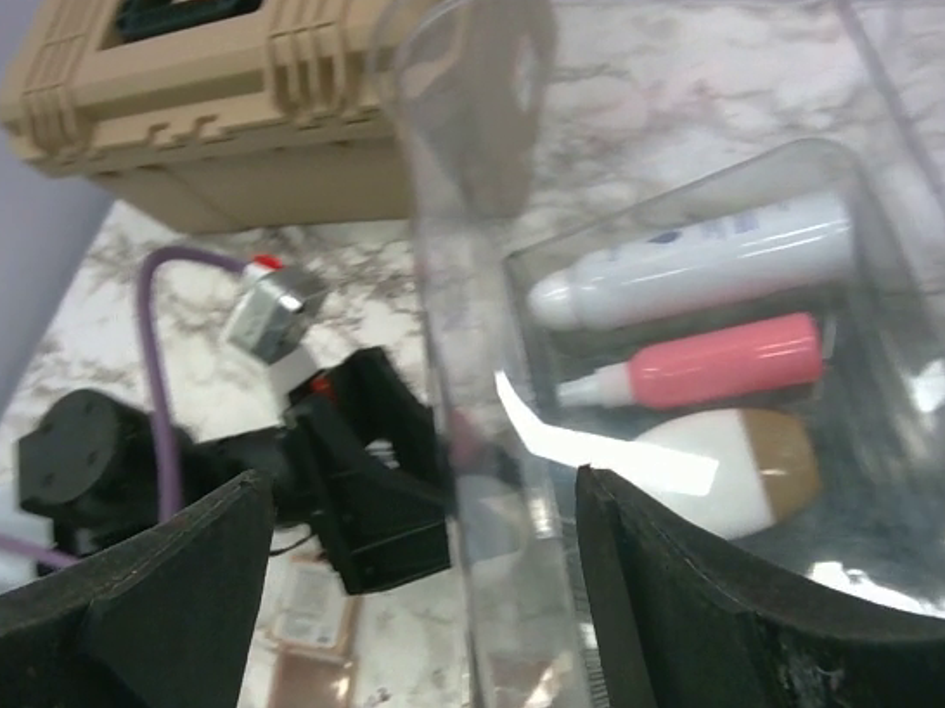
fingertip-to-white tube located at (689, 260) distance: 23.7 cm
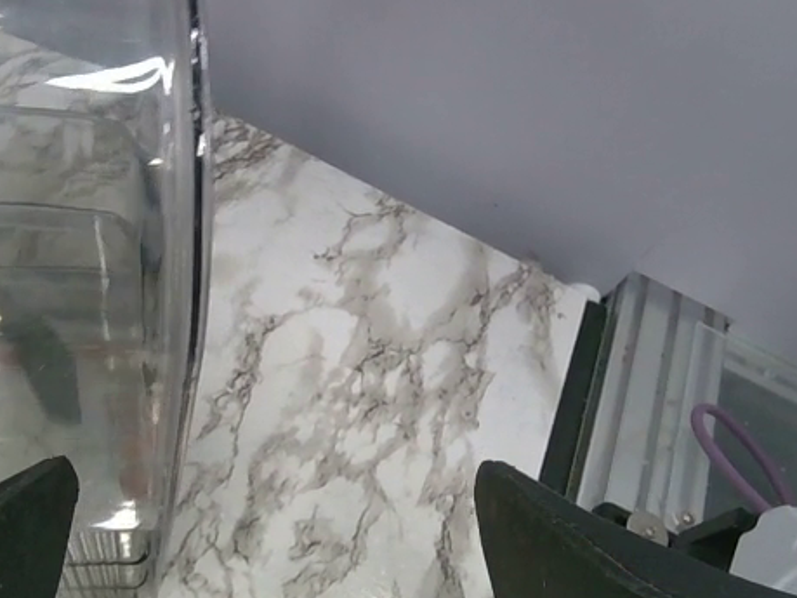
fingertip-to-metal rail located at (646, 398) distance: 43.9 cm
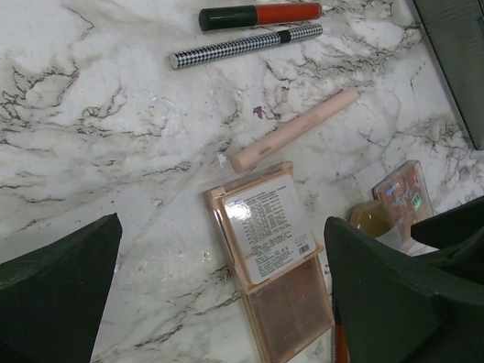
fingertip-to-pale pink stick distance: 13.6 cm
